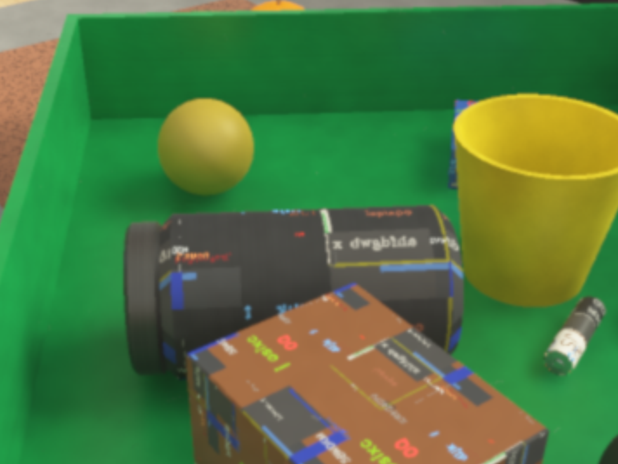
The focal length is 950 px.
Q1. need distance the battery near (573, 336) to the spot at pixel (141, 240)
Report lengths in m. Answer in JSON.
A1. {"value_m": 0.205}

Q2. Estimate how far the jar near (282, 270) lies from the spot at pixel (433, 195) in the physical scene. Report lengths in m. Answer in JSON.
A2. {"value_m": 0.210}

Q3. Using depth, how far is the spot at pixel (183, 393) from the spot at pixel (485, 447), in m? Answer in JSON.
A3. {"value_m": 0.169}

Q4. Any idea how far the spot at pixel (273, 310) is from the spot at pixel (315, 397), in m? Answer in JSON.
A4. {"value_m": 0.078}

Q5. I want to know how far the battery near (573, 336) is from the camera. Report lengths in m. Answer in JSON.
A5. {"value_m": 0.443}

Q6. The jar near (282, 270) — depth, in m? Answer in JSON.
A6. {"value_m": 0.394}

